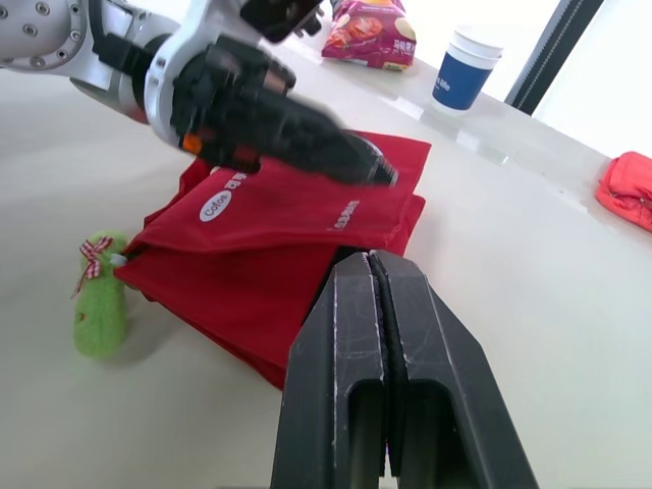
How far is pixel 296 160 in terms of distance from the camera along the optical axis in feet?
0.642

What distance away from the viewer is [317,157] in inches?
7.59

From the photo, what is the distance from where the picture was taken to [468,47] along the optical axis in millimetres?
517

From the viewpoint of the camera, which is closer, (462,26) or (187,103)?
(187,103)

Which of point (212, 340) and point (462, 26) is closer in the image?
point (212, 340)

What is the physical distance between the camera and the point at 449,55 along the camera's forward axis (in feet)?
1.760

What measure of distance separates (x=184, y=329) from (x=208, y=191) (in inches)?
3.59

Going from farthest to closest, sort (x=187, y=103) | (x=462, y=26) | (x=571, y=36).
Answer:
(x=571, y=36) → (x=462, y=26) → (x=187, y=103)

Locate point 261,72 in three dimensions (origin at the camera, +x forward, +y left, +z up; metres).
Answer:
(0.201, 0.034, 0.087)

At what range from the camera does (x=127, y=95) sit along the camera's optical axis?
0.231m

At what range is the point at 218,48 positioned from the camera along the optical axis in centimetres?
19.7

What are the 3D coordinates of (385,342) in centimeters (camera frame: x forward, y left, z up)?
(6.6, -1.0, -1.6)

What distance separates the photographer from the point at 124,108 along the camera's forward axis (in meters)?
0.240

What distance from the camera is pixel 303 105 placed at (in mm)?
189

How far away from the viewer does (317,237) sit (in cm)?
21.9

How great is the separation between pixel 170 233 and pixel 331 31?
50.1 cm

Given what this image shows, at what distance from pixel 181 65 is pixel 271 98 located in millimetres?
52

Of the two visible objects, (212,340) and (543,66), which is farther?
(543,66)

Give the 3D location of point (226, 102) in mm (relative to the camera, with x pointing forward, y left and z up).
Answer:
(194, 49, 69)

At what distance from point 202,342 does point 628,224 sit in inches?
19.73

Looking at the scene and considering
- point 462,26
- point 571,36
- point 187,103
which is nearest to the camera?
point 187,103

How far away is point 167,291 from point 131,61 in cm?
13.0

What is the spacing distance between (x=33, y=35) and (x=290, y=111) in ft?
0.497
